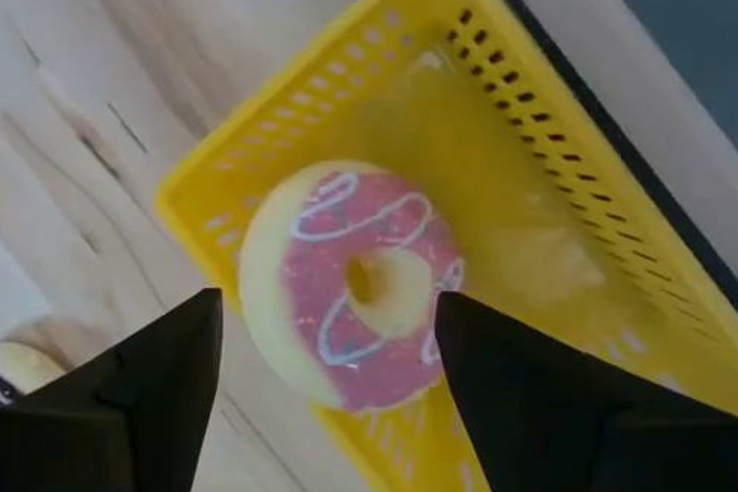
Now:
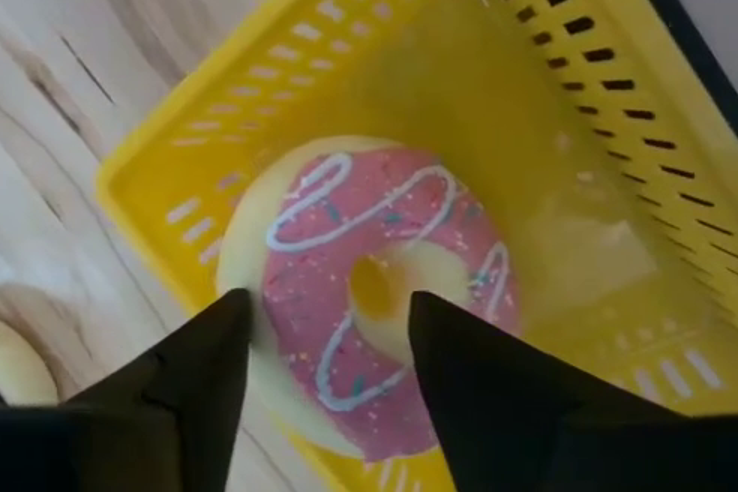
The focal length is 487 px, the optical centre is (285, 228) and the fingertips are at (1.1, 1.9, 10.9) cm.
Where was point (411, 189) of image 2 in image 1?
[399, 208]
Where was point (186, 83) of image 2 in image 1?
[227, 121]
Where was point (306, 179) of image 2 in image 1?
[324, 188]
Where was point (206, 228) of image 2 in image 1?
[232, 237]
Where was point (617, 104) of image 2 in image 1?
[544, 132]
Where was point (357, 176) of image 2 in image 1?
[361, 191]
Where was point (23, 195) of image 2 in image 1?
[65, 236]
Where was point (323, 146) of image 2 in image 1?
[334, 166]
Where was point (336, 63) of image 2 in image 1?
[337, 108]
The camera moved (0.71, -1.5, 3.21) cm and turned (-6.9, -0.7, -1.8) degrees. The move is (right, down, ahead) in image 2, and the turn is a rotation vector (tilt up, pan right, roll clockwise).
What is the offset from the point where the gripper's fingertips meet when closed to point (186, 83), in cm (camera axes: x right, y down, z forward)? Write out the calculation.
Match in image 1: (227, 121)
Lens distortion: small
Without the rotation = (227, 121) rotated by (6.9, 0.7, 1.8) degrees = (236, 56)
Shift in x = 236 − 186 = 50 px
Pixels from centre = 236 − 285 = -49 px
Depth = (focal length × move right − pixels from centre × move ahead) / shift = (487 × 0.71 − (-49) × 3.21) / 50 = (345.77 − (-157.29)) / 50 = 503.06 / 50 = 10.1 cm
Right of the camera = (x − centre x) × depth / focal length = (186 − 285) × 10.1 / 487 = -2.1 cm
Down from the camera = (y − centre y) × depth / focal length = (83 − 228) × 10.1 / 487 = -3.0 cm
Offset = (right, down, depth) − fingertips = (-2.1, -3.0, 10.1) − (1.1, 1.9, 10.9) = (-3.2, -4.9, -0.8) cm
Between the fingers? no
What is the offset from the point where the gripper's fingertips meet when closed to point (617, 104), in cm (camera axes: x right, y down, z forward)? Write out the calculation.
Match in image 1: (544, 132)
Lens distortion: small
Without the rotation = (544, 132) rotated by (6.9, 0.7, 1.8) degrees = (564, 77)
Shift in x = 564 − 617 = -53 px
Pixels from centre = 564 − 285 = 279 px
Depth = (focal length × move right − pixels from centre × move ahead) / shift = (487 × 0.71 − 279 × 3.21) / (-53) = (345.77 − 895.59) / (-53) = -549.82 / (-53) = 10.4 cm
Right of the camera = (x − centre x) × depth / focal length = (617 − 285) × 10.4 / 487 = 7.1 cm
Down from the camera = (y − centre y) × depth / focal length = (104 − 228) × 10.4 / 487 = -2.6 cm
Offset = (right, down, depth) − fingertips = (7.1, -2.6, 10.4) − (1.1, 1.9, 10.9) = (6.0, -4.5, -0.5) cm
Between the fingers? no
